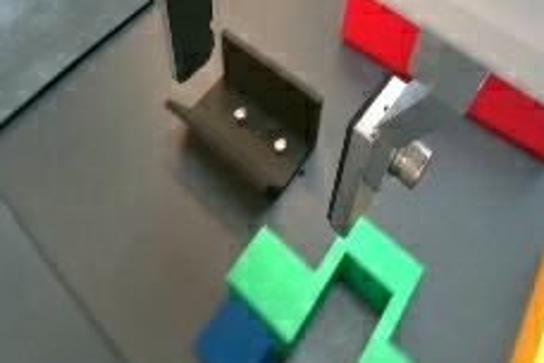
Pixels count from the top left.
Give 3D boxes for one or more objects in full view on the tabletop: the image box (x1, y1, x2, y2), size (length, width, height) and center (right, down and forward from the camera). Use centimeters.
- black metal bracket: [167, 29, 322, 198], [11.8, 8.6, 4.7], [-2.7, -3.7, 35.7] cm

